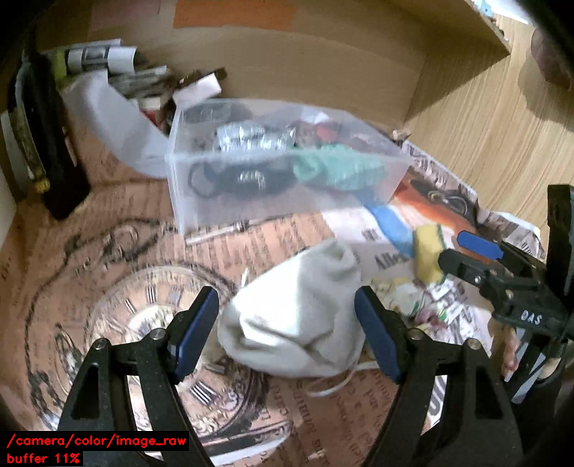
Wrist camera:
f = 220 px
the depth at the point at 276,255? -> The point at 276,255 has a depth from the camera of 190 mm.
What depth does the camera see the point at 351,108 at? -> The camera is separated from the point at 351,108 by 412 mm.
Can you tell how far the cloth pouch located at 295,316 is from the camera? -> The cloth pouch located at 295,316 appears at a camera distance of 110 mm.
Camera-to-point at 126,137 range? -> The scene depth at the point at 126,137 is 209 mm.
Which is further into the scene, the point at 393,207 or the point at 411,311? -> Of the point at 393,207 and the point at 411,311, the one with the larger depth is the point at 393,207.
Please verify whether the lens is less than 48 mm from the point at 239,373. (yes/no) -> no
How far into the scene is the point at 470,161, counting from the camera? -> The distance between the lens and the point at 470,161 is 295 mm.
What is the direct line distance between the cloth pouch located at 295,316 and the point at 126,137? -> In the real scene, the cloth pouch located at 295,316 and the point at 126,137 are separated by 286 mm, point to point.
